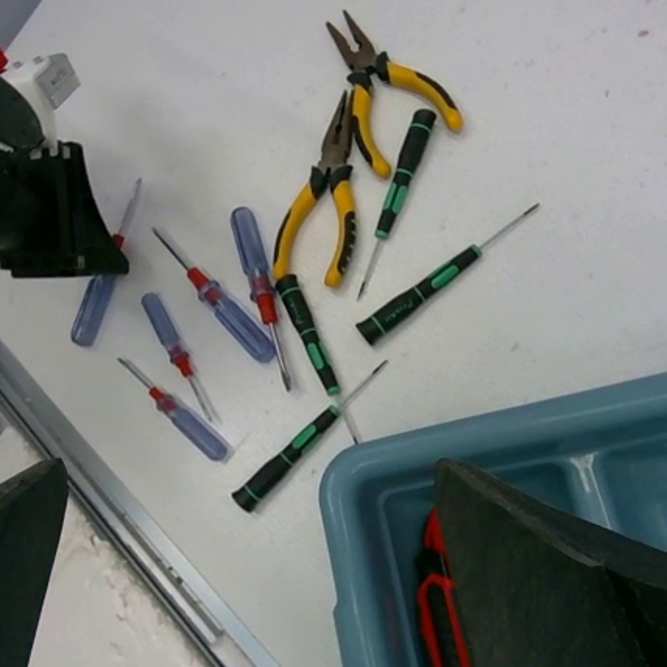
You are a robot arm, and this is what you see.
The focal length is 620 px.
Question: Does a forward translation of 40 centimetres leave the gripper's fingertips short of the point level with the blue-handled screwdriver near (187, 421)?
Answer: No.

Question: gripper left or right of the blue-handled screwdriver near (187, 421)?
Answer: Right.

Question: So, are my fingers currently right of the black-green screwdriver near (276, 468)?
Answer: No.

